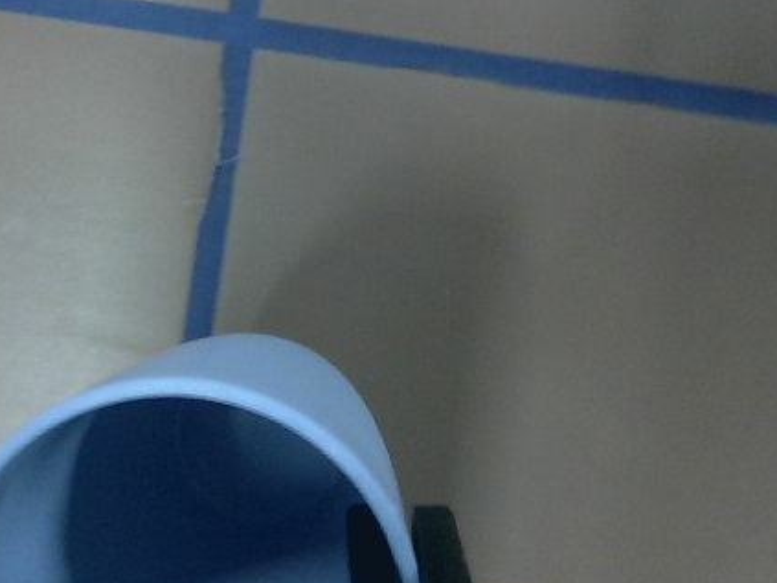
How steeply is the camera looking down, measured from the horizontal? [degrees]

approximately 81 degrees

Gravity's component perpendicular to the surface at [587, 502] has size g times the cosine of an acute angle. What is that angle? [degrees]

approximately 0 degrees

